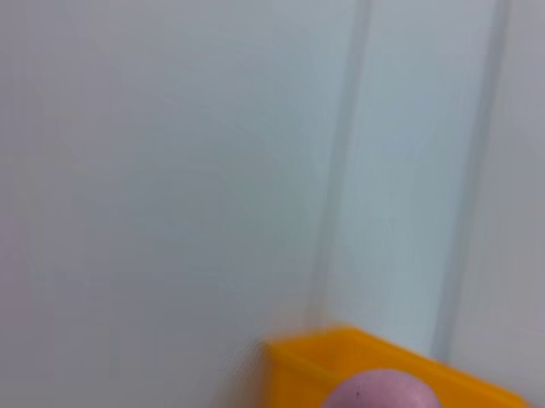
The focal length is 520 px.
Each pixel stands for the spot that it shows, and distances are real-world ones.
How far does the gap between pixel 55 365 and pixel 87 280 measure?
49mm

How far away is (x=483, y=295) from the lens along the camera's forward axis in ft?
2.069

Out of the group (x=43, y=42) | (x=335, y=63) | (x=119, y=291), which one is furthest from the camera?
(x=335, y=63)

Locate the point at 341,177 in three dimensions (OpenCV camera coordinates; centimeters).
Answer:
(6.3, -2.5, 44.0)

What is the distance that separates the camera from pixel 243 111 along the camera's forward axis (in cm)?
34.9

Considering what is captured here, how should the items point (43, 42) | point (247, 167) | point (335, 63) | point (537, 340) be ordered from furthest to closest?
point (537, 340) > point (335, 63) > point (247, 167) > point (43, 42)

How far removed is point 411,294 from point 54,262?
1.338 feet

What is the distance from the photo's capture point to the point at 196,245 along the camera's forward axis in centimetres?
34.1

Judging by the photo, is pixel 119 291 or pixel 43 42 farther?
pixel 119 291

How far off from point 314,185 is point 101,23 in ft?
0.679

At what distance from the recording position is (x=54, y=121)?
263 millimetres

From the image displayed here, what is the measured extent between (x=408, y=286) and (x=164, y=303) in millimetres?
319

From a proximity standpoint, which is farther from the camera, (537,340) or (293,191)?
(537,340)

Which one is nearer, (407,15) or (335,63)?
(335,63)

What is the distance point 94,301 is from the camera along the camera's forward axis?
297 millimetres

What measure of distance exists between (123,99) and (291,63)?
136mm

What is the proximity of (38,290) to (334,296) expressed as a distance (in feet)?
0.870

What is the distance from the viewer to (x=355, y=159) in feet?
1.479

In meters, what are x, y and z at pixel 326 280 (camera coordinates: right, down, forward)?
(0.052, 0.065, 0.452)

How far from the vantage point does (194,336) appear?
1.163 feet

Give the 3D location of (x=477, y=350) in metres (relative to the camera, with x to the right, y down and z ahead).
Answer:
(0.254, 0.175, 0.633)

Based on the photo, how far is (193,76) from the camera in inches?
12.42

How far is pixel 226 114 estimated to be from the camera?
1.112 ft
